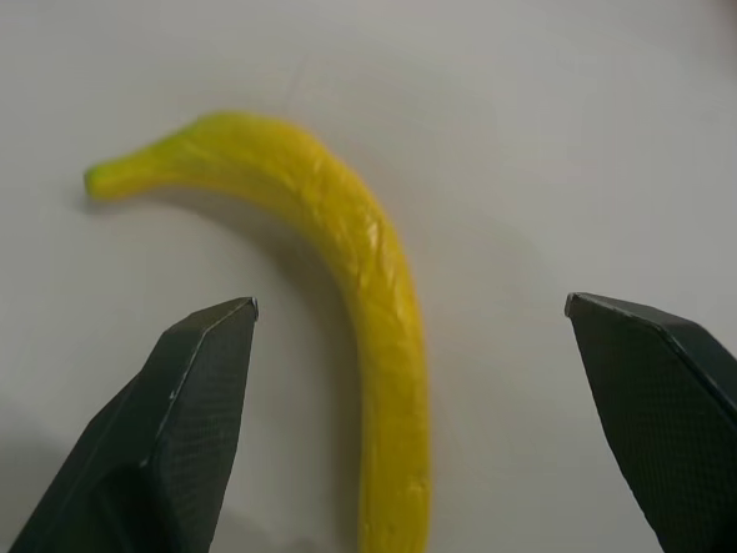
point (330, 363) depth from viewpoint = 140 millimetres
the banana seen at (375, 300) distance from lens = 132 millimetres
